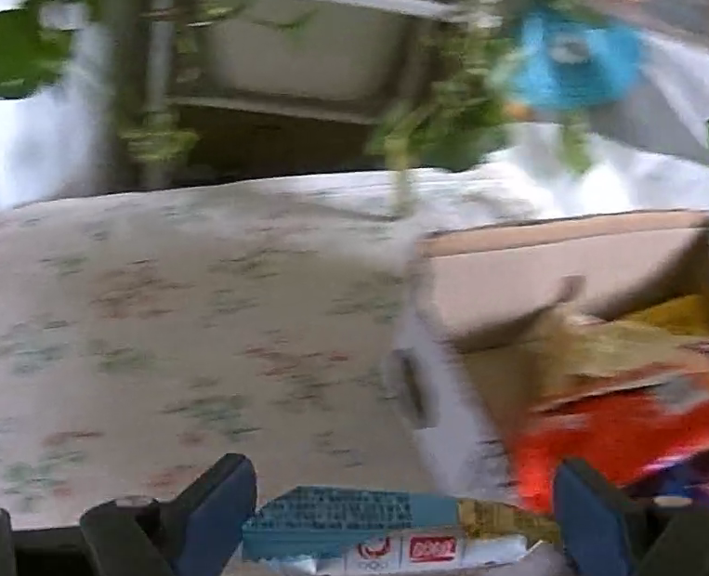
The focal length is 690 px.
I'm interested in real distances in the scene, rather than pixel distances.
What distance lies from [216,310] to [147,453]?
0.335 ft

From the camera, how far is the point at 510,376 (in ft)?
1.136

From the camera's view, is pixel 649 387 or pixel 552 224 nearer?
pixel 649 387

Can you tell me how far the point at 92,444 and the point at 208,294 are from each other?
0.118 metres

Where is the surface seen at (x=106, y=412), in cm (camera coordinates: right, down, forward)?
(-11.7, 5.8, 30.8)

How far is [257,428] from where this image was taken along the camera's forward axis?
12.47 inches

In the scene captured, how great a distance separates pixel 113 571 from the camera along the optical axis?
0.078m

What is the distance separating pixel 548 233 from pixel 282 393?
0.494 ft

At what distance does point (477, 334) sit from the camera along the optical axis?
34.6 cm

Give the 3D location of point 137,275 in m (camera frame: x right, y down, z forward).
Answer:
(-0.125, -0.008, 0.387)

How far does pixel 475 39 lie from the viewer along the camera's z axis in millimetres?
370

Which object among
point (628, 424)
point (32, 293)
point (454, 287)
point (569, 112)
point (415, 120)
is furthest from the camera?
point (569, 112)

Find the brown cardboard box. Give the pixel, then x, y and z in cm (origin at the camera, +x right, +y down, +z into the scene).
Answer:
(601, 257), at (12.9, -1.6, 34.6)

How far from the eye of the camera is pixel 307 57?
2.113 ft

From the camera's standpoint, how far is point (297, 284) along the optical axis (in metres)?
0.402

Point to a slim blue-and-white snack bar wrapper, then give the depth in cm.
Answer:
(378, 531), 12.7 cm

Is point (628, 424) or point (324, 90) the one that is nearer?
point (628, 424)

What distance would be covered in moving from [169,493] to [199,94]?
0.472 meters

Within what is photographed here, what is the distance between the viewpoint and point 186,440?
0.304 m
